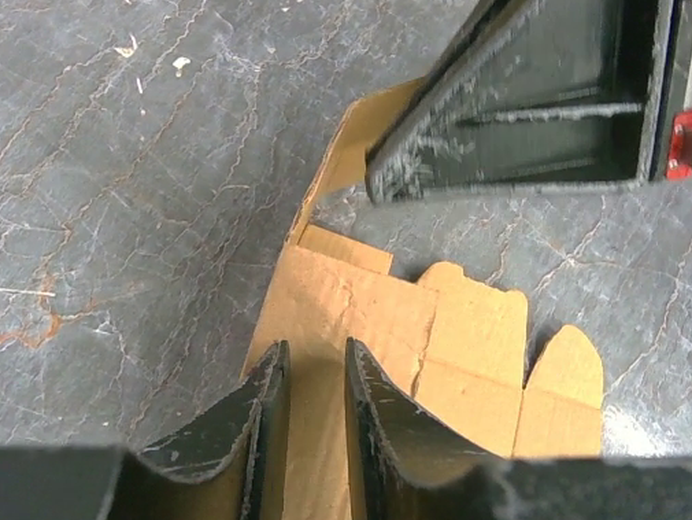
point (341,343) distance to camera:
6.1 inches
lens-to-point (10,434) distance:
7.8 inches
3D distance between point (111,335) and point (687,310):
12.8 inches
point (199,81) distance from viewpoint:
10.1 inches
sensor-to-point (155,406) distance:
8.6 inches
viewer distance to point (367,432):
3.6 inches
